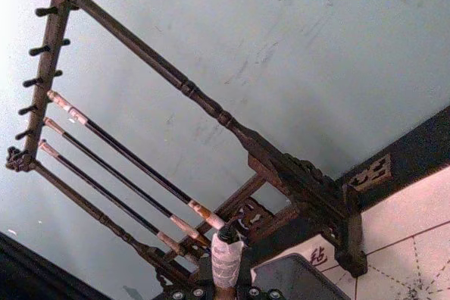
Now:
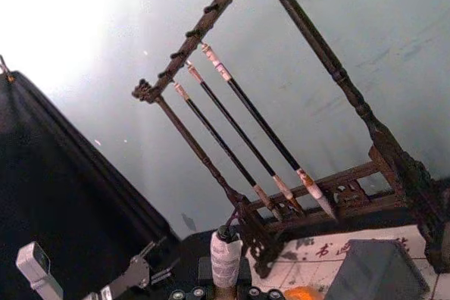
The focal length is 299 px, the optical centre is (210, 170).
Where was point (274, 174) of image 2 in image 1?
[171, 215]
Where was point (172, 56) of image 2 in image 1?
[21, 112]
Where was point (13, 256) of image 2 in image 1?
out of view
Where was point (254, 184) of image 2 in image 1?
[157, 232]
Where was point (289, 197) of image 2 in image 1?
[195, 236]
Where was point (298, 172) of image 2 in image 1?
[191, 205]
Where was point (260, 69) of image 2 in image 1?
[141, 109]
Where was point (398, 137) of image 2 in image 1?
[289, 144]
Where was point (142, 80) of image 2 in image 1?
[11, 148]
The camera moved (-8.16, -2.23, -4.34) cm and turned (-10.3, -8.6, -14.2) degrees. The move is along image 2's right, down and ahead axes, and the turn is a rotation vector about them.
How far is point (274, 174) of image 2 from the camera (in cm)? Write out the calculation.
In image 1: (171, 215)
Lens distortion: small
Without the rotation = (171, 215) rotated by (10.3, 8.6, 14.2) degrees = (213, 156)
Disparity in x = 213 - 274 = -61 px
Pixels from centre = 213 - 210 = 3 px
Depth = (focal length · move right - pixels from centre · move ahead) / disparity = (299 · (-8.16) - 3 · (-4.34)) / (-61) = (-2439.84 - (-13.02)) / (-61) = -2426.82 / (-61) = 39.8 cm
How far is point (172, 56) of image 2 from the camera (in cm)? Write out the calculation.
In image 1: (21, 112)
Lens distortion: small
Without the rotation = (21, 112) rotated by (10.3, 8.6, 14.2) degrees = (94, 21)
Disparity in x = 94 - 172 = -78 px
Pixels from centre = 94 - 210 = -116 px
Depth = (focal length · move right - pixels from centre · move ahead) / disparity = (299 · (-8.16) - (-116) · (-4.34)) / (-78) = (-2439.84 - 503.44) / (-78) = -2943.28 / (-78) = 37.7 cm
